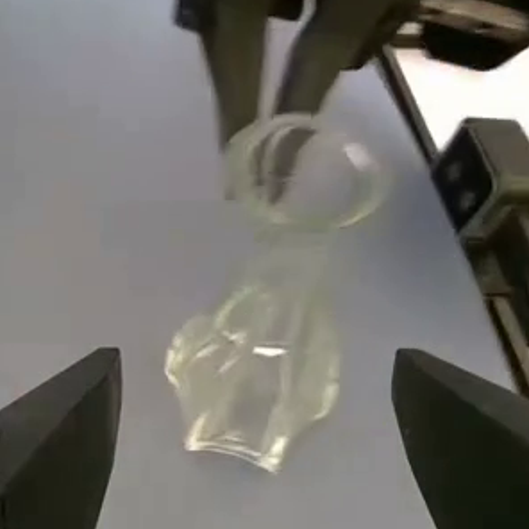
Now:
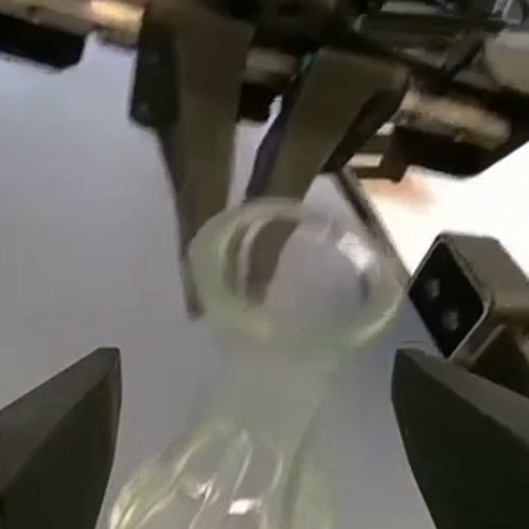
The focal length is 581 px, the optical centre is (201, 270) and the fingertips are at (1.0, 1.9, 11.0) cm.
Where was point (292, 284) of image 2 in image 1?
[305, 182]
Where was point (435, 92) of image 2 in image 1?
out of view
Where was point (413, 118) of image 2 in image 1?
[438, 13]
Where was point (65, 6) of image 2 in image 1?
out of view
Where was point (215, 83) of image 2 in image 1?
out of view
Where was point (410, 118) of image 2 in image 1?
[434, 13]
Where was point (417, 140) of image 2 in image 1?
[442, 33]
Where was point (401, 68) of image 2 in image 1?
out of view
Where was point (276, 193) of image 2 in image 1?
[297, 104]
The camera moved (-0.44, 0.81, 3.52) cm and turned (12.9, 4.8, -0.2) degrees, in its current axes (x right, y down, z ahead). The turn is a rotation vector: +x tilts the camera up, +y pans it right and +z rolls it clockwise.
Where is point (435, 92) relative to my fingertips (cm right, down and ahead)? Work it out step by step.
Same point in image 1: out of view, so can't triangulate
Estimated depth: about 17.9 cm
Right of the camera = (x - centre x) * depth / focal length = (435 - 201) * 17.9 / 581 = 7.2 cm
Down from the camera = (y - centre y) * depth / focal length = (92 - 270) * 17.9 / 581 = -5.5 cm
From the fingertips = (right, down, depth) - fingertips = (7.2, -5.5, 17.9) - (1.0, 1.9, 11.0) = (6.2, -7.4, 6.9) cm
Between the fingers? no
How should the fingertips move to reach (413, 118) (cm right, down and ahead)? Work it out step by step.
Same point in image 1: (438, 13)
Lens distortion: small
With the camera's turn undone = (438, 13) rotated by (-12.9, -4.8, 0.2) degrees = (370, 163)
Parallax in y = 163 - 118 = 45 px
Pixels from centre = 163 - 270 = -107 px
Depth = (focal length * move down - pixels from centre * move ahead) / parallax = (581 * 0.81 - (-107) * 3.52) / 45 = (470.61 - (-376.64)) / 45 = 847.25 / 45 = 18.8 cm
Right of the camera = (x - centre x) * depth / focal length = (413 - 201) * 18.8 / 581 = 6.9 cm
Down from the camera = (y - centre y) * depth / focal length = (118 - 270) * 18.8 / 581 = -4.9 cm
From the fingertips = (right, down, depth) - fingertips = (6.9, -4.9, 18.8) - (1.0, 1.9, 11.0) = (5.9, -6.8, 7.8) cm
Between the fingers? no
